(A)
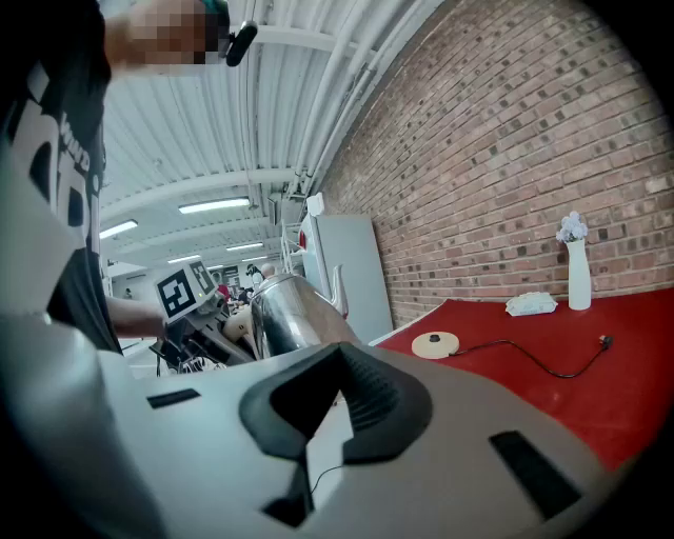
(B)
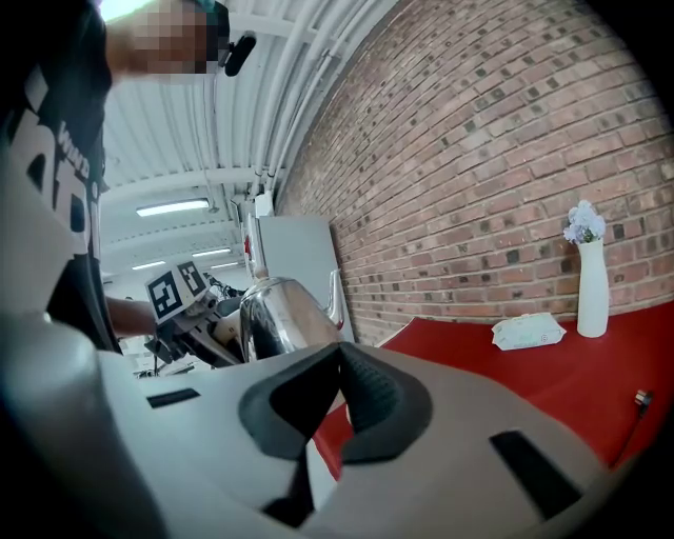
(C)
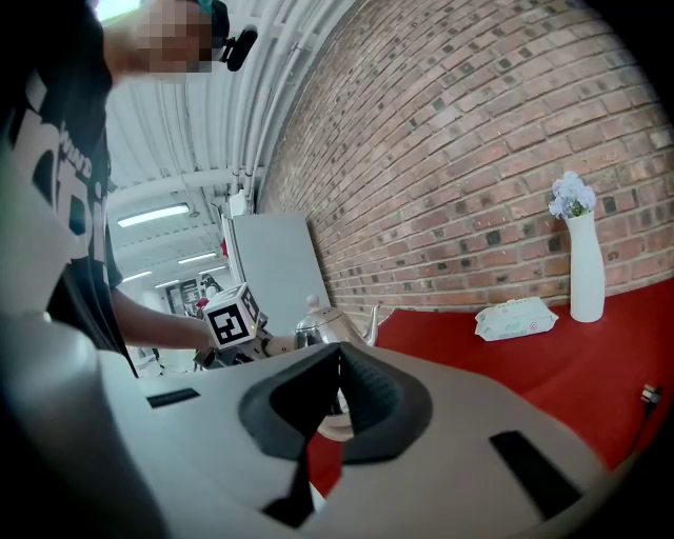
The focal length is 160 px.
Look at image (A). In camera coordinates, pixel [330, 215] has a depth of 120 cm.
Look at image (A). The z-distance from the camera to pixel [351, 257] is 122 cm.
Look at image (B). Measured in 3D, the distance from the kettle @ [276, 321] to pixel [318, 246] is 95 cm.
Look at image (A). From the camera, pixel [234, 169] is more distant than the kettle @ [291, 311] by 183 cm.
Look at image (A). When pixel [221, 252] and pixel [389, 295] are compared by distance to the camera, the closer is pixel [389, 295].
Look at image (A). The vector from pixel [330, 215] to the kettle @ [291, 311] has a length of 110 cm.
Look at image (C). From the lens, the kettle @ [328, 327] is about 24 cm away.
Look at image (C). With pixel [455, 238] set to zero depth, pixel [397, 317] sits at 18 cm.
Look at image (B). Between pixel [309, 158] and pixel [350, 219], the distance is 93 cm.
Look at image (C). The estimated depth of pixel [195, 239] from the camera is 310 cm.
